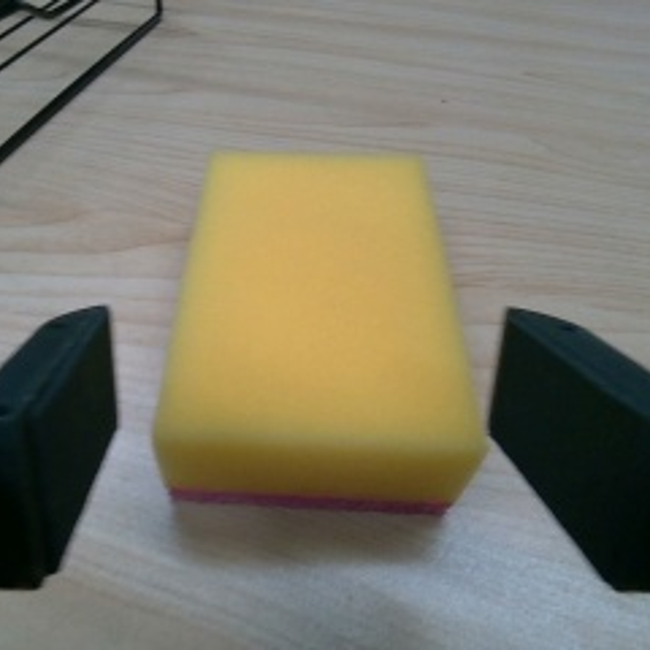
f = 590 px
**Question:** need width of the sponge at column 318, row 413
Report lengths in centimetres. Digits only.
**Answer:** 6.8

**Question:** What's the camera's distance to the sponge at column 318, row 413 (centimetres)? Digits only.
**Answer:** 12.7

